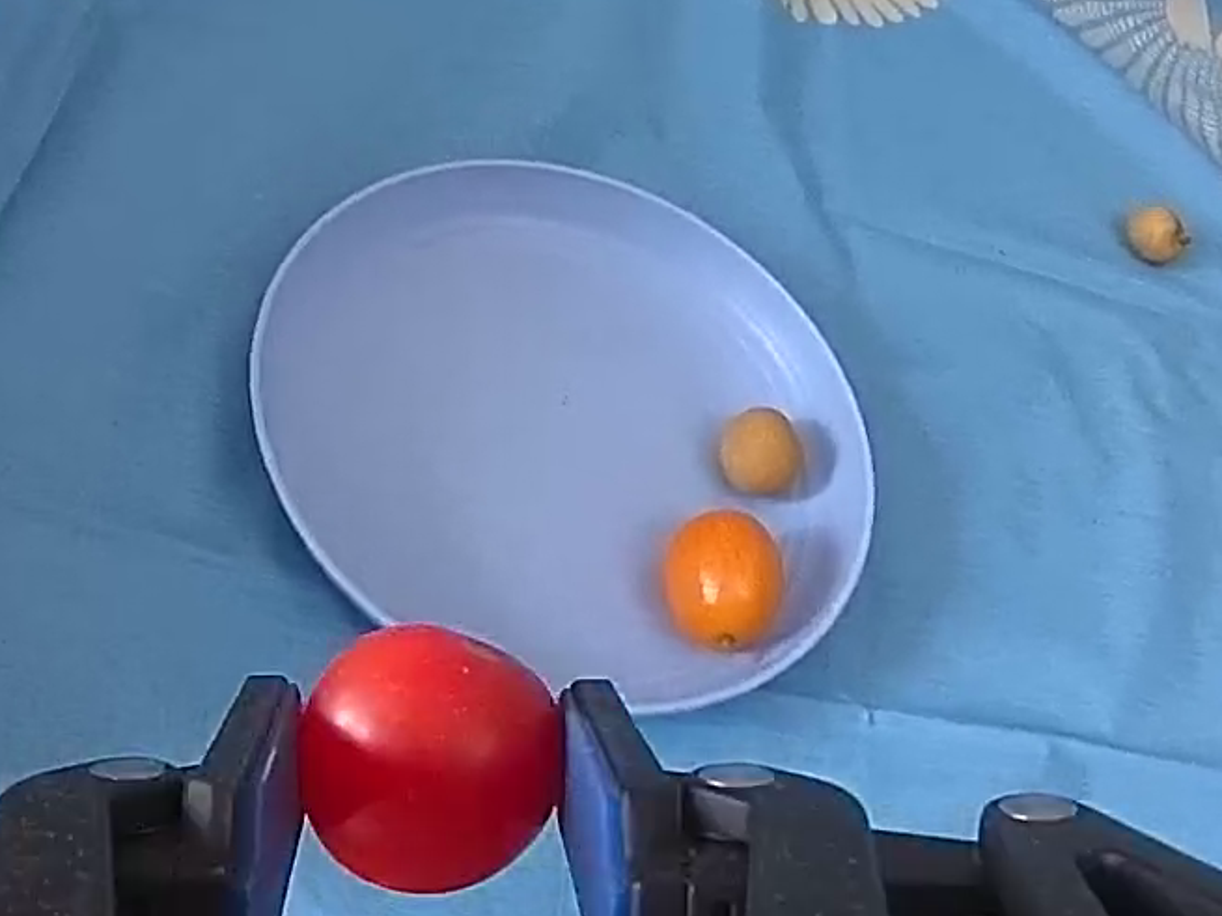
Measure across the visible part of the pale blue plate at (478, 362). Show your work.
True span: about 19.1 cm
Opposite edges: (258, 314), (869, 540)
Span in the image = sqrt((869 - 258)^2 + (540 - 314)^2) = 651 px
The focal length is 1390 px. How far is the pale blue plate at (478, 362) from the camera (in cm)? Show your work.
Depth = focal length * true span / span in the image = 1390 * 19.1 / 651 = 40.8 cm
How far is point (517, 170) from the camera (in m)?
0.45
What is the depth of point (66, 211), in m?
0.42
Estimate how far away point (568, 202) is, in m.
0.45
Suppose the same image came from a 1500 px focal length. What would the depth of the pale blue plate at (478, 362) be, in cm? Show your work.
Depth = focal length * true span / span in the image = 1500 * 19.1 / 651 = 44.0 cm
